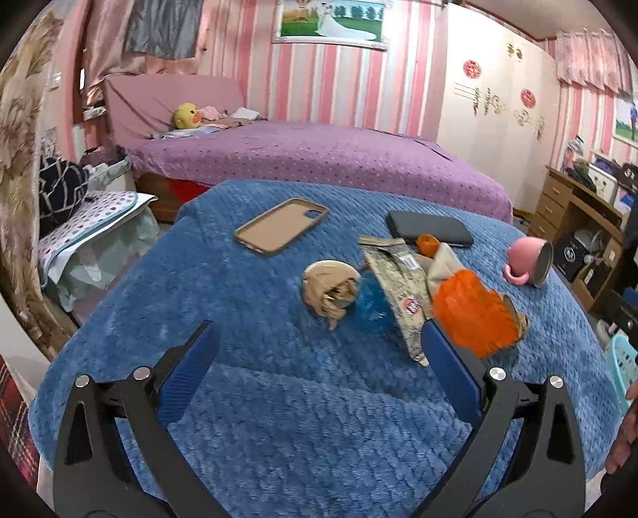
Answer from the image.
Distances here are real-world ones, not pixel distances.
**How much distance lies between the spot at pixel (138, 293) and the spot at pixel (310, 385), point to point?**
~0.209 m

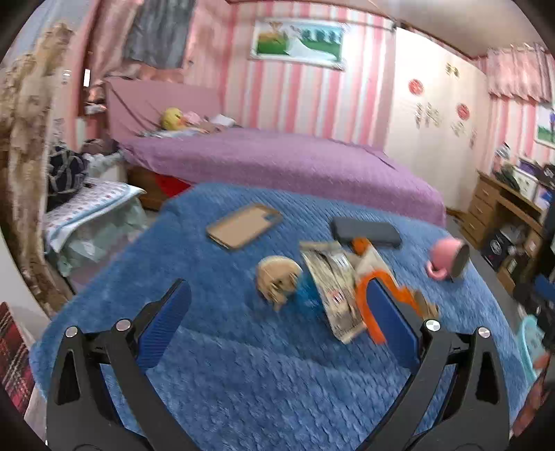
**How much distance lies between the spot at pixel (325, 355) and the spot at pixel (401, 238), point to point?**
~0.343 m

